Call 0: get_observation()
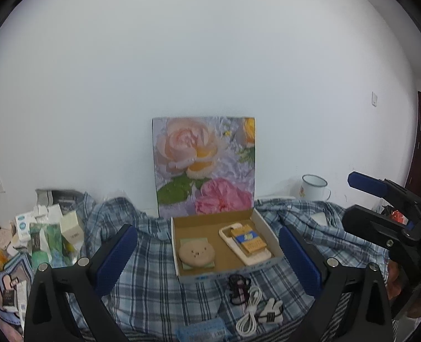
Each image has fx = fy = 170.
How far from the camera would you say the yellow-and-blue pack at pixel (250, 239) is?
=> ~385 mm
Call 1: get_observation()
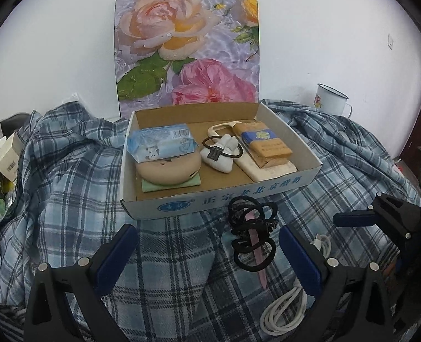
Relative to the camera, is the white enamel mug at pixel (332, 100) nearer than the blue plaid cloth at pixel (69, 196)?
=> no
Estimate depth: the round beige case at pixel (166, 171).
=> ~184 mm
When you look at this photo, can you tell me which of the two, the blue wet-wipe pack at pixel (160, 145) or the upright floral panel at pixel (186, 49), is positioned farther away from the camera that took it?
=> the upright floral panel
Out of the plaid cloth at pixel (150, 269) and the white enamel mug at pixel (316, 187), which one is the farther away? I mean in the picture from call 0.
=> the white enamel mug
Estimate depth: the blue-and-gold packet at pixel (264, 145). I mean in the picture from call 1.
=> ~222 mm
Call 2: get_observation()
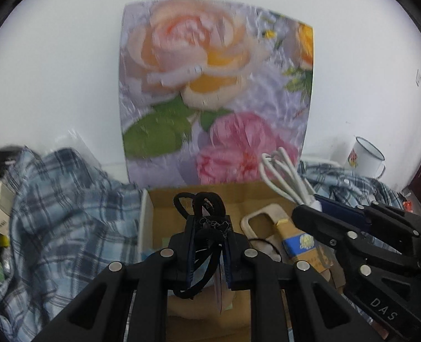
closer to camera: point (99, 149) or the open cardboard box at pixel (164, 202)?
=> the open cardboard box at pixel (164, 202)
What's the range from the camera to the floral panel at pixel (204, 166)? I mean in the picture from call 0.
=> ~492 mm
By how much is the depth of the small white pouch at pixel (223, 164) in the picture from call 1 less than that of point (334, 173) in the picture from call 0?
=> 482 mm
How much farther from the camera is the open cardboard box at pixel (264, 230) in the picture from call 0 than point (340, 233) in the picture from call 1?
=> 264 mm
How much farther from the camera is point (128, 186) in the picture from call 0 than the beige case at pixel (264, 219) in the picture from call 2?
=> 282 mm
